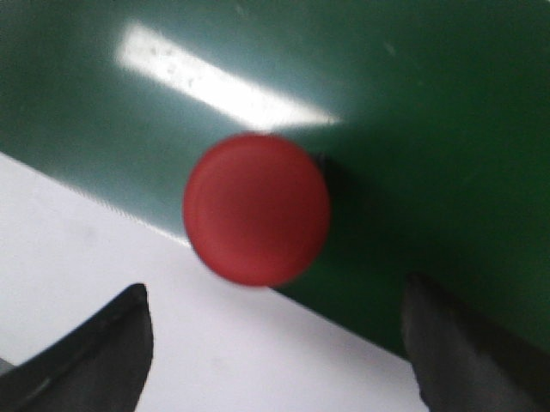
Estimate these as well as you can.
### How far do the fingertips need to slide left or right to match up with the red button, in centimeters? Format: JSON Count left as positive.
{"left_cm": 0.6}

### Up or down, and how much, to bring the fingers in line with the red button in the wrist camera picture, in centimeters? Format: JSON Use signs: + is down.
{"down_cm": -3.5}

